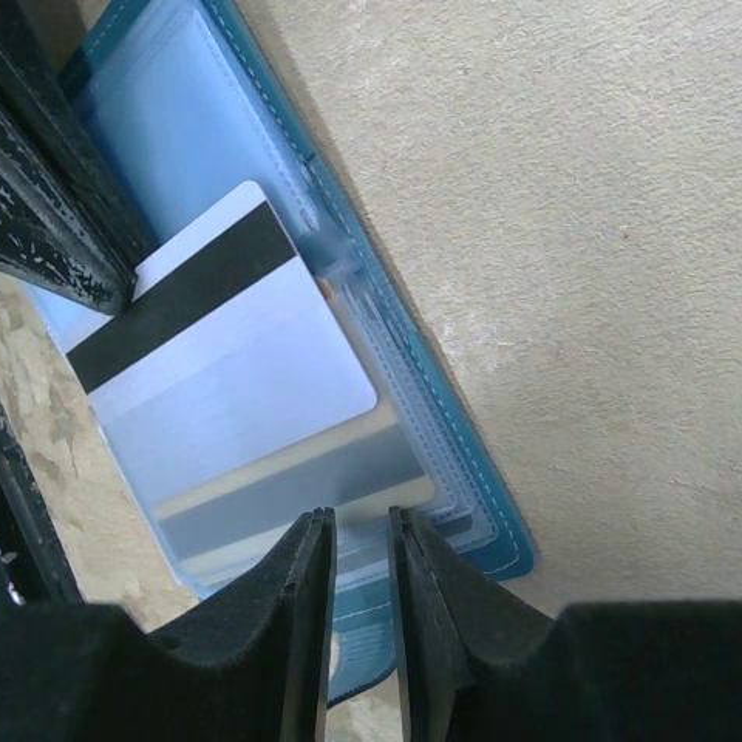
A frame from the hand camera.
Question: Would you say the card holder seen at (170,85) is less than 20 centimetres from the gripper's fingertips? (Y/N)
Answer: Y

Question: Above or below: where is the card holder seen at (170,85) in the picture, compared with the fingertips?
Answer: above

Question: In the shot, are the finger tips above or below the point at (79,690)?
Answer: above

